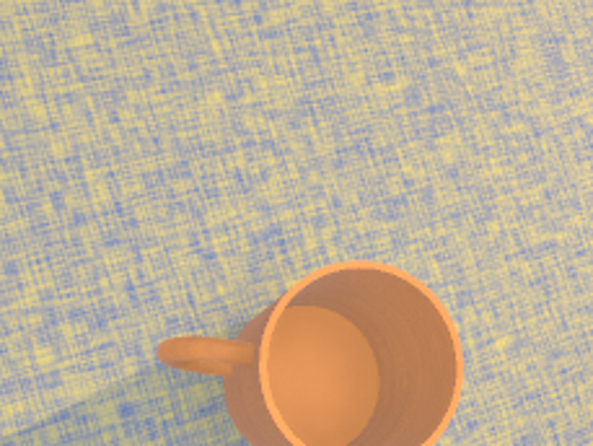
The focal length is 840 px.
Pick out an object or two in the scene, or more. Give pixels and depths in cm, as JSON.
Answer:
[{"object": "mug", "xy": [337, 369], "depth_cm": 43.8}]

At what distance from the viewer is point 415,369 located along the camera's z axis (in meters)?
0.387

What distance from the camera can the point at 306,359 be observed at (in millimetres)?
436

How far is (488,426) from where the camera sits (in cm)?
45.2

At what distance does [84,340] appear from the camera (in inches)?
16.50

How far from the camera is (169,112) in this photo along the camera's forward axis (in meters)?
0.456

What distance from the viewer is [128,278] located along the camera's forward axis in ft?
1.413

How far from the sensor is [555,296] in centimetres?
47.9
